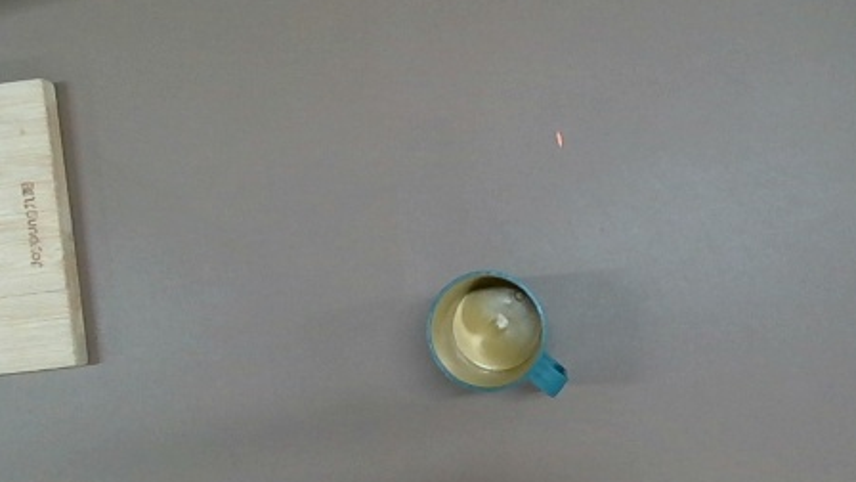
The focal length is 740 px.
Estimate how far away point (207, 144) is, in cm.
60.8
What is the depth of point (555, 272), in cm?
59.4
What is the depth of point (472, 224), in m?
0.597
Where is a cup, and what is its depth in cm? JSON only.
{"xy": [486, 331], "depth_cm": 59.6}
